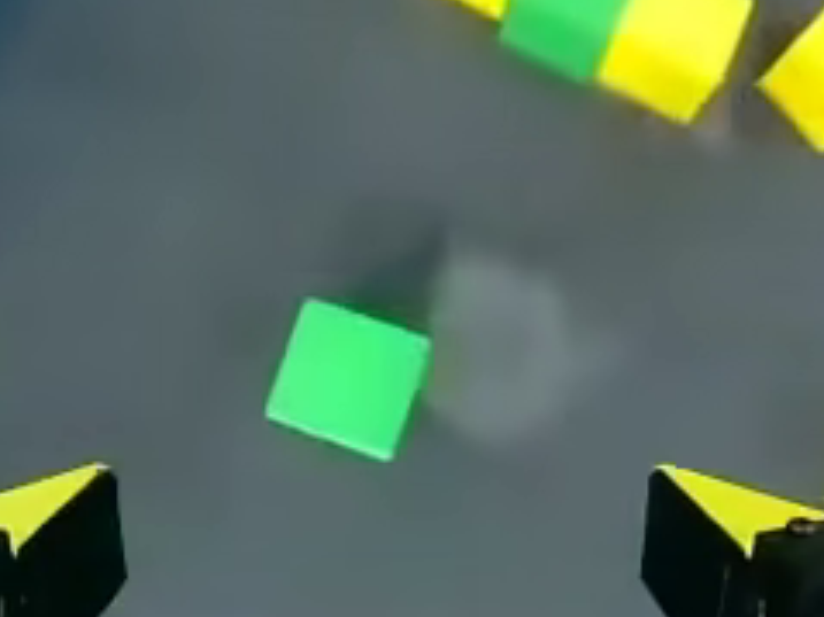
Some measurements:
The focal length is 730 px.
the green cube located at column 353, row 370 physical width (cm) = 3
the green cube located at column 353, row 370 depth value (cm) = 16
